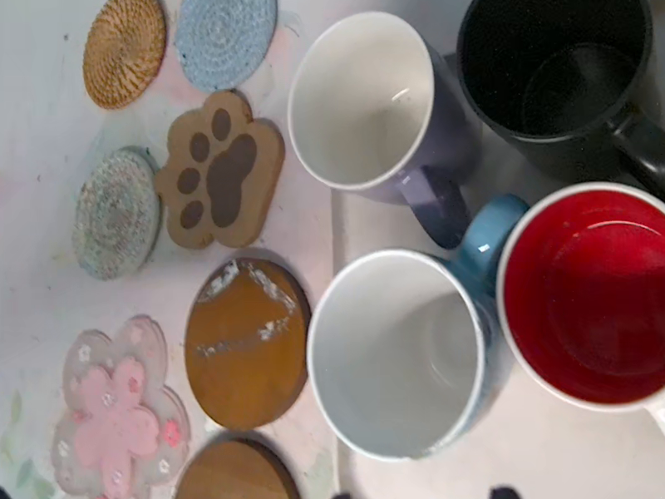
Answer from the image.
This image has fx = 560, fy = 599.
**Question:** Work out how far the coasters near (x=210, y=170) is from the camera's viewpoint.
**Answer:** About 46.1cm

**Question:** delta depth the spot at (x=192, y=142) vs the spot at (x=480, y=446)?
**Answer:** About 15.2cm

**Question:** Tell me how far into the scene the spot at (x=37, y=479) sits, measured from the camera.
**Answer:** About 55.0cm

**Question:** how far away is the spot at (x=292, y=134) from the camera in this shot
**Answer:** About 30.4cm

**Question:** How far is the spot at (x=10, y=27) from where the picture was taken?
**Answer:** About 66.3cm

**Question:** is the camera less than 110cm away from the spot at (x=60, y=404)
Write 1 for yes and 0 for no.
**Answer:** 1

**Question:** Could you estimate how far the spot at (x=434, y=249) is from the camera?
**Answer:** About 34.9cm

